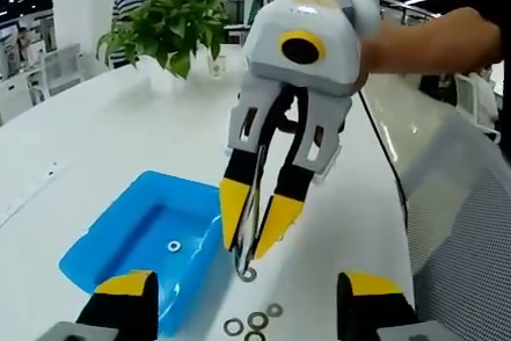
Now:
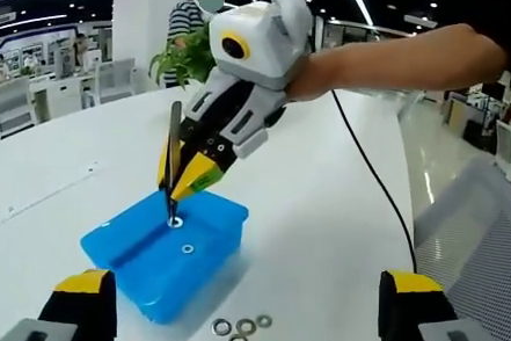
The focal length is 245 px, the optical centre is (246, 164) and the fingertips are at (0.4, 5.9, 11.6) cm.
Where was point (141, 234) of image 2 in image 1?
[122, 237]
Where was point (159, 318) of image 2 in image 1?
[169, 329]
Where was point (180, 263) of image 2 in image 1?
[171, 264]
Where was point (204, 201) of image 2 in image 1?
[177, 187]
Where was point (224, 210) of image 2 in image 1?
[200, 195]
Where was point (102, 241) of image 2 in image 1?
[83, 254]
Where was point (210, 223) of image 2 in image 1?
[190, 212]
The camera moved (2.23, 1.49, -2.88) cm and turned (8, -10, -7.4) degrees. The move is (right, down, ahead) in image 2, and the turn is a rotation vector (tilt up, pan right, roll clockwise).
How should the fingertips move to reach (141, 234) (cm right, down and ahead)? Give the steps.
In image 1: (122, 237)
Lens distortion: large, but it mostly cancels out here
Corrected for the turn = (122, 237) rotated by (-8, 10, 7.4) degrees = (157, 255)
Disparity in y = 255 - 234 = 21 px
Pixels from centre = 255 - 164 = 91 px
Depth = (focal length * move down - pixels from centre * move ahead) / disparity = (245 * 1.49 - 91 * (-2.88)) / 21 = (365.05 - (-262.08)) / 21 = 627.13 / 21 = 29.9 cm
Right of the camera ≈ -14.0 cm
Down from the camera ≈ 9.4 cm
Offset = (right, down, depth) - fingertips = (-14.0, 9.4, 29.9) - (0.4, 5.9, 11.6) = (-14.4, 3.5, 18.3) cm
Would the fingertips close on that exact spot? no
